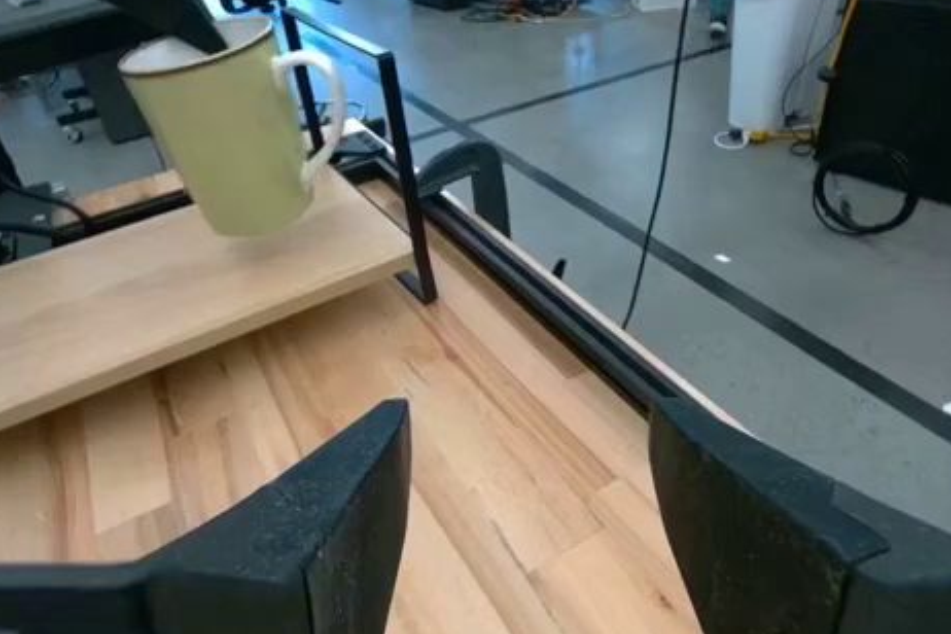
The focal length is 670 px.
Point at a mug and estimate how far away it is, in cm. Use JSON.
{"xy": [217, 101], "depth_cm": 39.2}
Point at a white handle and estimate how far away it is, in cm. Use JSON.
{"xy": [311, 163], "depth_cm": 45.3}
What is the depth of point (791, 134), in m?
2.559
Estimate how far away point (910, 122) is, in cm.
200.4
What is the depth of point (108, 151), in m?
2.979
